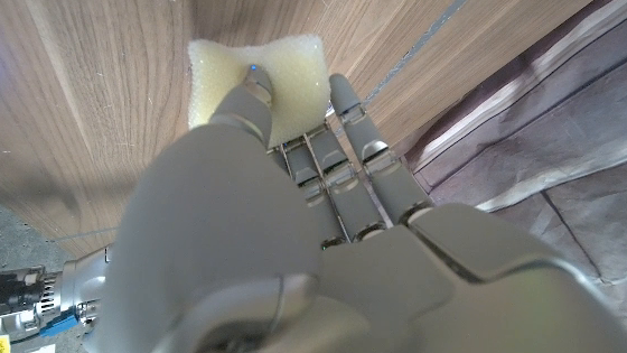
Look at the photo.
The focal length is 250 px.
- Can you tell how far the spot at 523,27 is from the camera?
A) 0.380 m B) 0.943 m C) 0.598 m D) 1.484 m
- A
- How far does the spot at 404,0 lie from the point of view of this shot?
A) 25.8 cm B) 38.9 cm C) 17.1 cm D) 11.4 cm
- A
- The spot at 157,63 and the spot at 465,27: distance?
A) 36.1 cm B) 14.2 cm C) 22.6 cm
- A
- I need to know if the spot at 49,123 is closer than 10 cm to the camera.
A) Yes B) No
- B
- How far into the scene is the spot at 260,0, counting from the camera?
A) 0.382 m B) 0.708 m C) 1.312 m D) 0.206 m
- D
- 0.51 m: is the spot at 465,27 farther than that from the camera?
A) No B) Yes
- A
